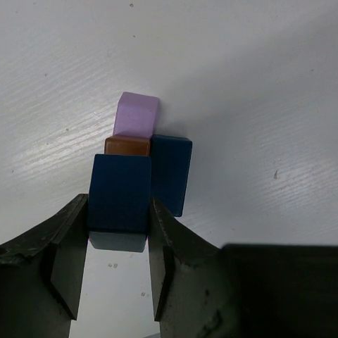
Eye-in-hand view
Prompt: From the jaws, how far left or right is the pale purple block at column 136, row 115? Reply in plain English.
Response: For the pale purple block at column 136, row 115: 11 millimetres to the right.

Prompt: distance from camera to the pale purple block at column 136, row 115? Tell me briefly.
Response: Somewhere near 205 millimetres.

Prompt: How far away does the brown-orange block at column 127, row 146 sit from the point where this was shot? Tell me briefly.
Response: Approximately 181 millimetres.

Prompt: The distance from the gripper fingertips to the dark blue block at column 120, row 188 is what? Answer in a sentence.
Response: It measures 19 millimetres.

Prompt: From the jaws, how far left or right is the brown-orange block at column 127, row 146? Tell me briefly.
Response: Approximately 4 millimetres to the right.

